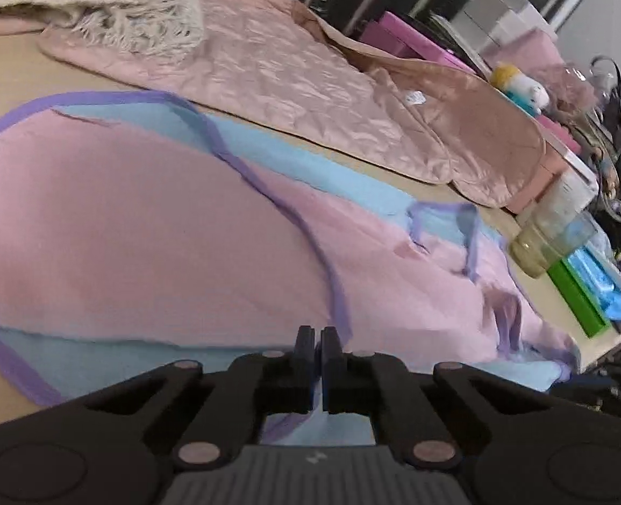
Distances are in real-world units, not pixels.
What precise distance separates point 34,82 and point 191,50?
6.73 inches

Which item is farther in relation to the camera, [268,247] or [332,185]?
[332,185]

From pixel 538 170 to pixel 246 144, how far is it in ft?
1.576

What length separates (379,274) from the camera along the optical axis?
289 millimetres

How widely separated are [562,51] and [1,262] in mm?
1502

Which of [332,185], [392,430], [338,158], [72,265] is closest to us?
[392,430]

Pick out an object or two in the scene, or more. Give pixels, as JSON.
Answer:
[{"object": "quilted pink jacket", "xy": [319, 86]}, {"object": "glass jar", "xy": [550, 232]}]

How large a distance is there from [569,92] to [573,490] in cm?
86.7

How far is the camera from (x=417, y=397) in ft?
0.259

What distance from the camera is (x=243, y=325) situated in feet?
0.660

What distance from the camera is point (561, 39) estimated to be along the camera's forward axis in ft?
3.381

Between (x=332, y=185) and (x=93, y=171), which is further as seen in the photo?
(x=332, y=185)

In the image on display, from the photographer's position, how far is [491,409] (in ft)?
0.233

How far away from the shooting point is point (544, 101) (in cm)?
61.4

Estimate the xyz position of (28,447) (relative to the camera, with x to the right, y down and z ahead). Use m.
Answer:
(-0.049, 0.034, 0.051)

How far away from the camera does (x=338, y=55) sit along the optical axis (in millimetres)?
705

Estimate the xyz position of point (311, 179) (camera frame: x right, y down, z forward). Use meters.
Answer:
(0.001, -0.061, 0.336)

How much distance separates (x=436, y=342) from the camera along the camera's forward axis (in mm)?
266
